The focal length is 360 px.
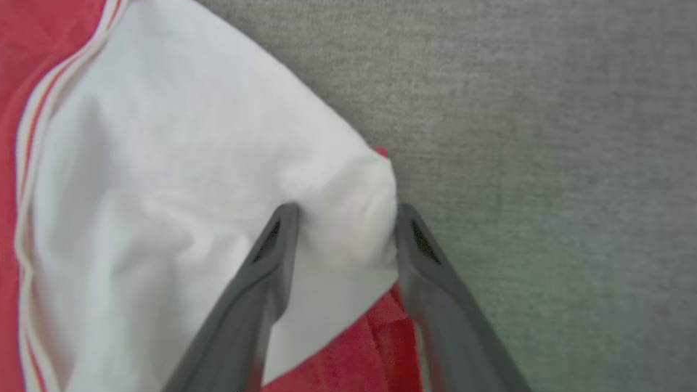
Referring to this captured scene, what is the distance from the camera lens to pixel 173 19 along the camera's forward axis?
0.125 metres

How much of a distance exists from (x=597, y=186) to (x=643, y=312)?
39 millimetres

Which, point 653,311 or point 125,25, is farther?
point 125,25

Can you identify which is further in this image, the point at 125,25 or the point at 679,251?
the point at 125,25

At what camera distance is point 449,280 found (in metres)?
0.079

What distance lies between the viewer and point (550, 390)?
10.4 centimetres

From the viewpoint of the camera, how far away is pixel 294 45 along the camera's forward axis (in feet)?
0.398

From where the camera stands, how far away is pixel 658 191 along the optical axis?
103mm

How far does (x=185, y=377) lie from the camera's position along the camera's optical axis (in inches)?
2.40

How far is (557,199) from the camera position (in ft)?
0.348

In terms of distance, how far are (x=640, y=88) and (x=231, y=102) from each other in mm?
128

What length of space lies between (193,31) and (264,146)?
5.2 cm

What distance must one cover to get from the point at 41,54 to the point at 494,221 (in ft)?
0.594

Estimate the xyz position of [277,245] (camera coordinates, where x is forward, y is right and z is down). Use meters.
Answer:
(0.091, -0.018, 0.013)

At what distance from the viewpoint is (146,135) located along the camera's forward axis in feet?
0.394

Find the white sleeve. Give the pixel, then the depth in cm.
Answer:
[168,153], 11.8 cm

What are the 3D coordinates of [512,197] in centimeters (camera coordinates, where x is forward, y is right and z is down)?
(10.8, 4.9, 0.0)
